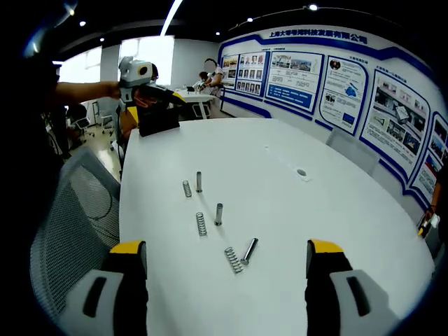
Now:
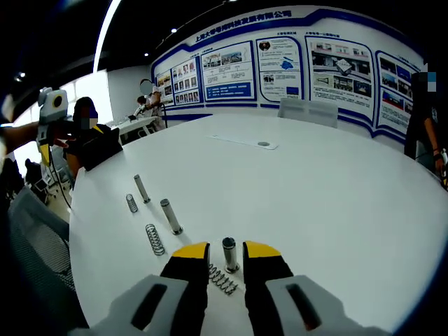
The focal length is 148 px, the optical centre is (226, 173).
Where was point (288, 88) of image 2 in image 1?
[345, 114]
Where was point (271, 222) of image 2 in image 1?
[279, 241]
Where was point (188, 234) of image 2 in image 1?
[223, 227]
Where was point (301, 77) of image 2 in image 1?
[360, 108]
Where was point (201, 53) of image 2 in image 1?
[273, 50]
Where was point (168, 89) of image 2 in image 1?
[232, 72]
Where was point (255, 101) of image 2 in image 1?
[311, 115]
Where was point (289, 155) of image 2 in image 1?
[316, 192]
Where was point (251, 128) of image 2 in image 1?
[298, 150]
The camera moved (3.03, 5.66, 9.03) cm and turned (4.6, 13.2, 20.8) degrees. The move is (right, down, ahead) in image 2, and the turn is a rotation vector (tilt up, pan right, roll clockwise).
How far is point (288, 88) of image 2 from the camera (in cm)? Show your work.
Match in image 1: (345, 114)
Lens distortion: too large to triangulate
Depth: about 169.4 cm
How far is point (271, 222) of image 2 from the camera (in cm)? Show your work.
Match in image 1: (279, 241)
Lens distortion: too large to triangulate
Depth: about 19.5 cm
